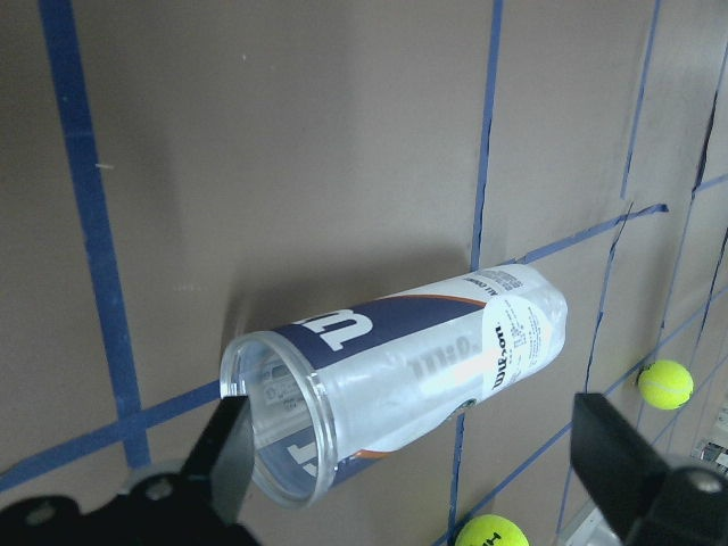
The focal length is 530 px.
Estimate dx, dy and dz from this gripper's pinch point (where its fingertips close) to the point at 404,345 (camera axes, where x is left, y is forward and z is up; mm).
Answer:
(-3, 82, 5)

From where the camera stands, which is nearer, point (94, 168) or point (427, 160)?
point (94, 168)

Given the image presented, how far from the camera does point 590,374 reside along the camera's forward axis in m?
0.608

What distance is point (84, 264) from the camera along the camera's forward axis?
19.5 centimetres

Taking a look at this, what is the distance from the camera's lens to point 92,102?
18.3 cm

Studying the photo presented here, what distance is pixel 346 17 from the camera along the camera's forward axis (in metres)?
0.245

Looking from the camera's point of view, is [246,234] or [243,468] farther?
[246,234]

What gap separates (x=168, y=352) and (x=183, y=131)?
93 millimetres

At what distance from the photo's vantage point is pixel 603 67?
16.85 inches

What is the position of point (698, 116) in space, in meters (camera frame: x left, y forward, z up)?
(-0.381, 0.620, 0.181)

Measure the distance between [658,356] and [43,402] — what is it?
2.667 feet

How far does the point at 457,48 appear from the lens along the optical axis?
0.996 ft

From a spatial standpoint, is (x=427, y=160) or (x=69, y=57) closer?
(x=69, y=57)

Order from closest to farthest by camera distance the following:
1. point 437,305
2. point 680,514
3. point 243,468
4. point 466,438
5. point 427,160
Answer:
point 680,514
point 243,468
point 437,305
point 427,160
point 466,438

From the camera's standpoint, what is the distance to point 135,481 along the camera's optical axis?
0.326 ft

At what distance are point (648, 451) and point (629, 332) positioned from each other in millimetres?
614

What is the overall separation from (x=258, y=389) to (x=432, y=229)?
0.494ft

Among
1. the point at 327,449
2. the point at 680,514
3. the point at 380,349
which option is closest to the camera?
the point at 680,514

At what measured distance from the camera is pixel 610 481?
0.391 feet

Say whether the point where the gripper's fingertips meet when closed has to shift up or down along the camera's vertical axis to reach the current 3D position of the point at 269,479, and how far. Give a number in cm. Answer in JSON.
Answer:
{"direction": "down", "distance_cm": 5.1}

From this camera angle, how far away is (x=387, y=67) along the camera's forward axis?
0.271m

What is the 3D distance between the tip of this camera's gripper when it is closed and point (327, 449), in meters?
0.060

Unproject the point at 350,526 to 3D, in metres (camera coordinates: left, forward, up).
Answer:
(0.015, 0.360, -0.173)

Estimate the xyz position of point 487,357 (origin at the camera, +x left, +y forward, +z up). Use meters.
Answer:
(-0.059, 0.275, -0.045)

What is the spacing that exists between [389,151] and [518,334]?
12.3cm

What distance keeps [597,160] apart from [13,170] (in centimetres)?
43.5

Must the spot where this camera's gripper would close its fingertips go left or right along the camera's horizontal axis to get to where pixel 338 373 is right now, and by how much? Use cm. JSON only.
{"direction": "left", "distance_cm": 2.5}
